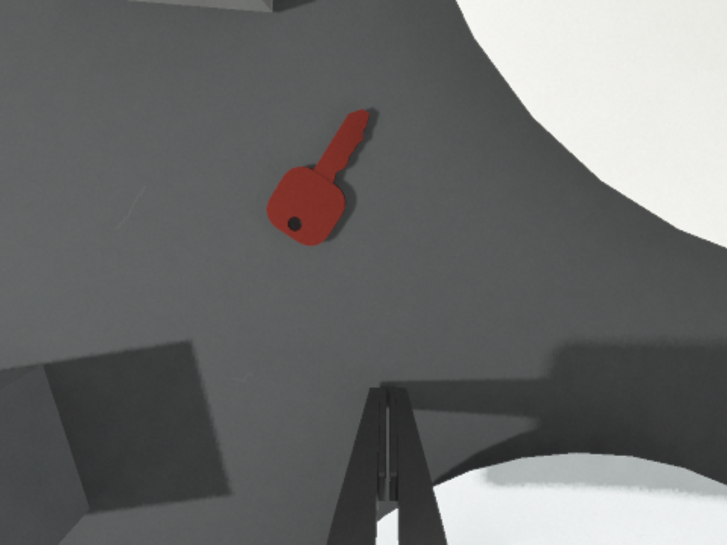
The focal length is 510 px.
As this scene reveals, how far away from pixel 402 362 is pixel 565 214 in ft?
0.201

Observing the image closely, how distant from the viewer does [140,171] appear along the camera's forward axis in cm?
14.3

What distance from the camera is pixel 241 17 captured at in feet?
0.436

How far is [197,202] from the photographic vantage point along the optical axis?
0.471 feet

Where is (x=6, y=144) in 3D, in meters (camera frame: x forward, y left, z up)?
(0.144, 0.098, 0.035)

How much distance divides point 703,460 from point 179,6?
0.193 metres

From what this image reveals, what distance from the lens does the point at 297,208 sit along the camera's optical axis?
13.9cm

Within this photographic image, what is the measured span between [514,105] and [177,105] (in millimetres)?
89

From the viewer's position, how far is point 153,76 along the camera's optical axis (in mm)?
137

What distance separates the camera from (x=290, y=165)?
0.459 feet

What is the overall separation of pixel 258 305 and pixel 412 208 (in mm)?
52

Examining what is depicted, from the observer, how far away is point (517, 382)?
0.486 feet

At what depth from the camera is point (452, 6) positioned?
129mm

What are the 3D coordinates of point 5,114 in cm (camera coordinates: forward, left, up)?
(14.2, 9.8, 4.3)
